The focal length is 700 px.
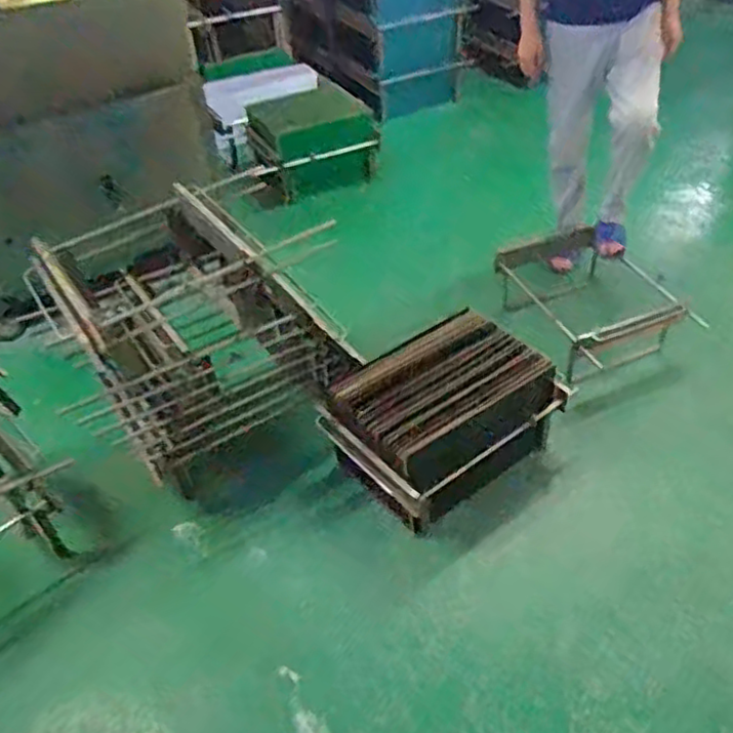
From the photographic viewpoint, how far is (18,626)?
1.777 m

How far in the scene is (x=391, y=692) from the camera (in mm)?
1547

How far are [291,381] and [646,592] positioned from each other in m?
1.062

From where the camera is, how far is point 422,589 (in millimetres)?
1684

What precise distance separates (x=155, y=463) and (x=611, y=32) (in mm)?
1820

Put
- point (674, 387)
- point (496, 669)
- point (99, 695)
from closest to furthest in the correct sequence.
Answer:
1. point (496, 669)
2. point (99, 695)
3. point (674, 387)

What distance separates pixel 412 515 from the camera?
5.736 ft

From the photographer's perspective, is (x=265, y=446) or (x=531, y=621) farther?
(x=265, y=446)

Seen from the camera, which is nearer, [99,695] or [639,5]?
[99,695]

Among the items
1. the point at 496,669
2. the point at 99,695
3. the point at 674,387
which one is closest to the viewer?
the point at 496,669

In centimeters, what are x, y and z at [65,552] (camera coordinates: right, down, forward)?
(-75.1, 47.2, 181.4)

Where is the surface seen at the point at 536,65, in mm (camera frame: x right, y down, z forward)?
(550, -957, 2279)

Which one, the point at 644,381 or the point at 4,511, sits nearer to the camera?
the point at 4,511

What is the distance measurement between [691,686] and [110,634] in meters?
1.415

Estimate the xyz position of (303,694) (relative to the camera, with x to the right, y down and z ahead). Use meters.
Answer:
(-0.141, 0.750, 1.563)

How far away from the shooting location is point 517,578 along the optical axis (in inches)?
67.09

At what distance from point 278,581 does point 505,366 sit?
2.636ft

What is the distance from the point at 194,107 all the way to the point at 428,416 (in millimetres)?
1626

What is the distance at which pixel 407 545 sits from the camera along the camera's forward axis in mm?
1751

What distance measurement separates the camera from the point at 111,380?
168.8 cm

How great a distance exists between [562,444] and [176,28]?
189.7cm

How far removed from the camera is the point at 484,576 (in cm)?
170.9

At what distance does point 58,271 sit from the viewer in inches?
70.24
